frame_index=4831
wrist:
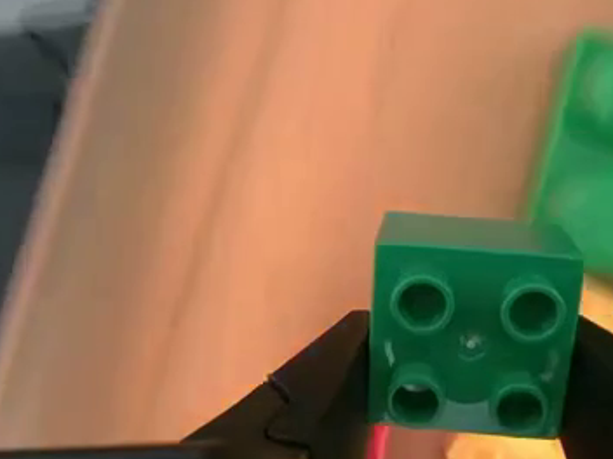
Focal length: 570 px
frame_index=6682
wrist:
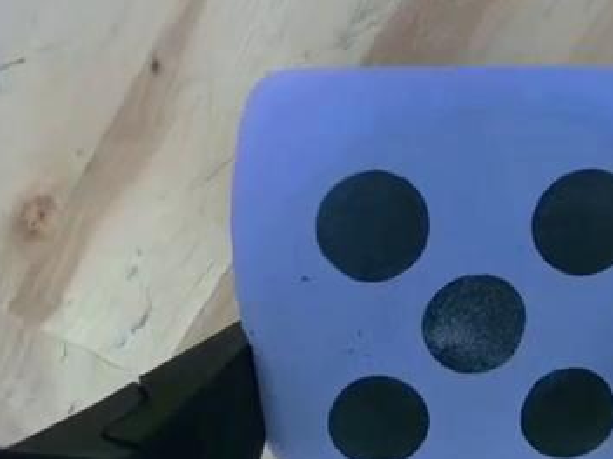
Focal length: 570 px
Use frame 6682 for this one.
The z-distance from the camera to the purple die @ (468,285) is 3.4 inches.
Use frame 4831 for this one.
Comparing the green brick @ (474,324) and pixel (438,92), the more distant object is pixel (438,92).
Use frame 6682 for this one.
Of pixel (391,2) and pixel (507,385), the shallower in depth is pixel (507,385).
